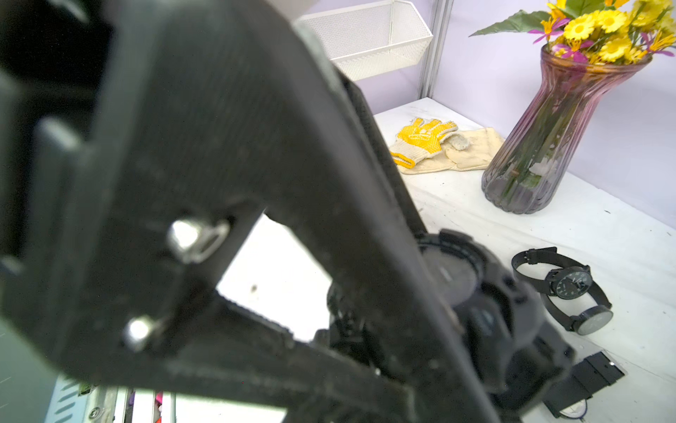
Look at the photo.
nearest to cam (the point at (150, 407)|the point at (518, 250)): The point at (150, 407)
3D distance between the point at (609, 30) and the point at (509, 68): 312mm
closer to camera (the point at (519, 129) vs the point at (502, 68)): The point at (519, 129)
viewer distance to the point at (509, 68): 507mm
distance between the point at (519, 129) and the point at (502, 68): 257mm
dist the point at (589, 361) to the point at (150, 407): 456mm
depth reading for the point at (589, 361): 232mm
